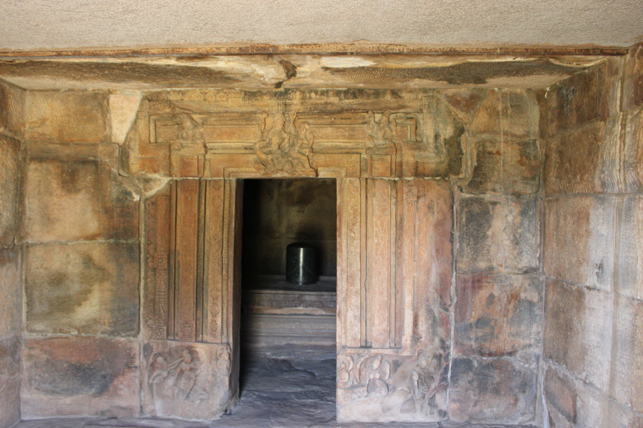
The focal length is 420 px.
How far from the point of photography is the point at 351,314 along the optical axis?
125 inches

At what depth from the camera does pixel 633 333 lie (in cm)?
222

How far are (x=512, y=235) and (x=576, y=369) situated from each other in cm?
97

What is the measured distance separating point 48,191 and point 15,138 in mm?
452

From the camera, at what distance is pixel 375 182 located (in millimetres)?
3169

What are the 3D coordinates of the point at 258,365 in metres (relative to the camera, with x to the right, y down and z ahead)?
(-0.65, 1.58, 4.31)

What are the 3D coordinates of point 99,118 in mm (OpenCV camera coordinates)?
(-1715, -738, 3223)

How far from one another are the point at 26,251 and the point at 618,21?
13.4 feet

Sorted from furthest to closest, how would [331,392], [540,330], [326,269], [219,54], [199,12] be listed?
[326,269] > [331,392] > [540,330] > [219,54] > [199,12]

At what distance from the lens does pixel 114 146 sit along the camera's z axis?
3.23 meters

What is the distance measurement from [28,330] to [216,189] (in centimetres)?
182

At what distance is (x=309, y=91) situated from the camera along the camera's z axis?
3171 mm

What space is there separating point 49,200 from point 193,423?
2.04m

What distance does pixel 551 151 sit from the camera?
2992 millimetres

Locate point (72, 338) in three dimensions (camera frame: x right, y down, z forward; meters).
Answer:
(-1.94, 0.97, 3.22)

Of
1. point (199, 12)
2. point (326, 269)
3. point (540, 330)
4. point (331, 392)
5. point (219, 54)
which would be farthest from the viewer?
point (326, 269)

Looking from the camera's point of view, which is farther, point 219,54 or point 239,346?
point 239,346

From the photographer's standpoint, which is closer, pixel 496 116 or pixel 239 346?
pixel 496 116

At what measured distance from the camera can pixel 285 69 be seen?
8.87 feet

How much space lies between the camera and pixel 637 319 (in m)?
2.19

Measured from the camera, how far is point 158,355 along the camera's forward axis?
3.22m

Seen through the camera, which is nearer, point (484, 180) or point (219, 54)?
point (219, 54)

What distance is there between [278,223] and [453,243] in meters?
3.52
